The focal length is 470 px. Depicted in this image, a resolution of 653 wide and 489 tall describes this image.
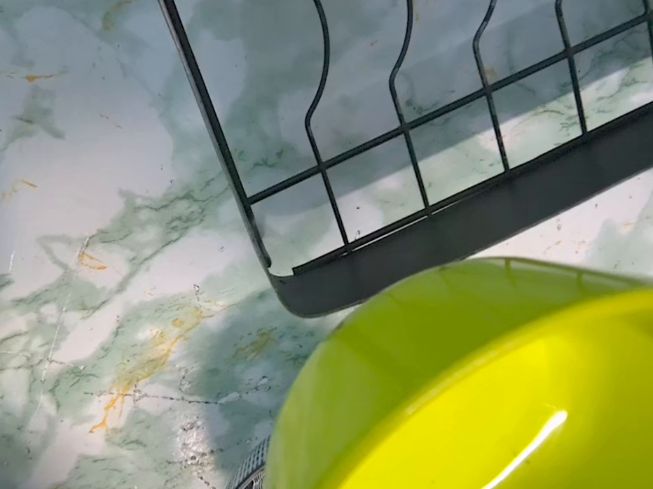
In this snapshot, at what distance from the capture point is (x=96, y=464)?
206 mm

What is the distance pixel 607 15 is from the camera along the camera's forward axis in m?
0.233

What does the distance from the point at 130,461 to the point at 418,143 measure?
0.634 ft

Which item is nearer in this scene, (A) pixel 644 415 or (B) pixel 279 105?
(A) pixel 644 415

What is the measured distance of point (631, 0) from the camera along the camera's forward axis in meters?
0.235

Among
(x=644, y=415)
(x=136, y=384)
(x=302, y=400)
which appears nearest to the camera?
(x=302, y=400)

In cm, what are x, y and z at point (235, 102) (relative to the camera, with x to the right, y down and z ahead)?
(-4.0, -5.6, 19.7)

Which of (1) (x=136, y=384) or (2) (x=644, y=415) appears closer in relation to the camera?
(2) (x=644, y=415)

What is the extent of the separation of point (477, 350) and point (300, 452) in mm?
33

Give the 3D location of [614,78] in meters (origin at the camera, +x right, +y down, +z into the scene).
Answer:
(0.127, -0.070, 0.240)

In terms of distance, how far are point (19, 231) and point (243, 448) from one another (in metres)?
0.140

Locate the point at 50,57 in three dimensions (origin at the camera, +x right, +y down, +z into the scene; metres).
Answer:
(-0.110, -0.070, 0.175)

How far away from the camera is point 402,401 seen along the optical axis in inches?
2.87

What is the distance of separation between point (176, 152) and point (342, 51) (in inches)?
3.15

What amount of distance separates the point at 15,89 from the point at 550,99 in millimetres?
230

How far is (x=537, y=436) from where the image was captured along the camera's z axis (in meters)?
0.143

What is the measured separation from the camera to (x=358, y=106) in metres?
0.210

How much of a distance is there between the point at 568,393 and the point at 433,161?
0.114m

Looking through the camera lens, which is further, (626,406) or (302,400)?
(626,406)

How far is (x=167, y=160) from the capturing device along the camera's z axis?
0.194 metres

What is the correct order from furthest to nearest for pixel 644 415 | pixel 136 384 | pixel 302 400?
pixel 136 384 > pixel 644 415 > pixel 302 400

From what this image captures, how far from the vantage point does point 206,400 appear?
21.6cm

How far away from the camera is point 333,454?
2.86 inches
